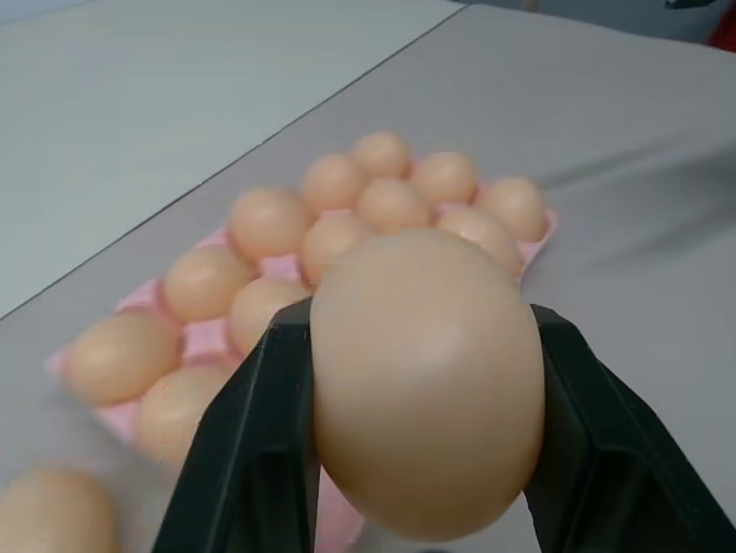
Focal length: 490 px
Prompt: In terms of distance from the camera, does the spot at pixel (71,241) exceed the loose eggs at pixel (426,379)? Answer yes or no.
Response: yes

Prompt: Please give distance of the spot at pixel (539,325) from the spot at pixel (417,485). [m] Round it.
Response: 0.03 metres

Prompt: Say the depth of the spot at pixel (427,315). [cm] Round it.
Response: 7 centimetres

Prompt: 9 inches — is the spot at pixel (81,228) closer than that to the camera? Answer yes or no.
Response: no

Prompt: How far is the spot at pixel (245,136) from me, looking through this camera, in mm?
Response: 374 millimetres

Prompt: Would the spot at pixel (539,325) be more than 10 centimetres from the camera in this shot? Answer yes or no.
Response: no

